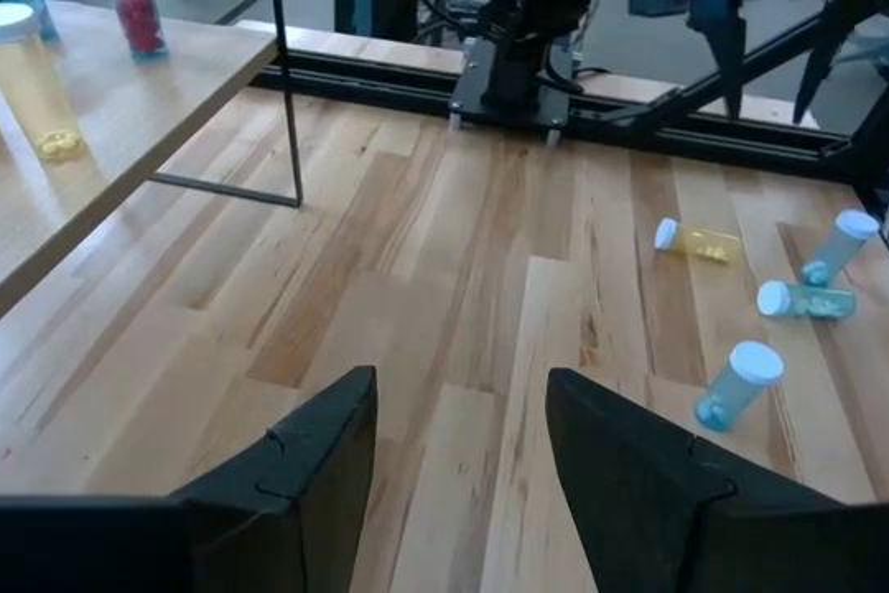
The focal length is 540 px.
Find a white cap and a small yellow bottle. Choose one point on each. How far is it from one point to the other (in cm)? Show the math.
White cap: at (754, 359), depth ≈ 29.9 cm
Small yellow bottle: at (685, 239), depth ≈ 45.0 cm
Offset across the image ≈ 9.2 cm
Depth offset = 45.0 - 29.9 = 15.1 cm
Straight-line distance = sqrt(offset across the image^2 + depth offset^2) = sqrt(9.2^2 + 15.1^2) = 17.7 cm
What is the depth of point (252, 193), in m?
0.478
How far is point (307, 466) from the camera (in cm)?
6.5
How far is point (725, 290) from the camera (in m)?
0.425
